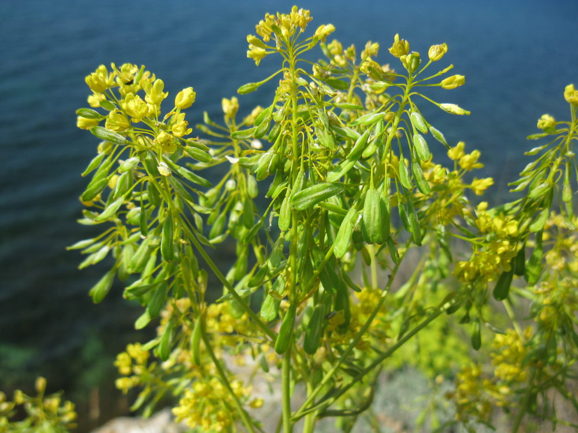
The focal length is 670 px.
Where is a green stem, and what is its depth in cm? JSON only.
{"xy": [349, 348], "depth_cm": 17.7}
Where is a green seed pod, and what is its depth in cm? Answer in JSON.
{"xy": [371, 217], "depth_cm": 14.5}
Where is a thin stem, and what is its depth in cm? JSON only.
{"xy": [376, 362], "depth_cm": 18.2}
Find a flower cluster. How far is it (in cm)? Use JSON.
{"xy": [136, 106], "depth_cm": 14.9}
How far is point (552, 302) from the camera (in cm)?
21.6
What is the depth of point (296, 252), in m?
0.17
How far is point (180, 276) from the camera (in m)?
0.18
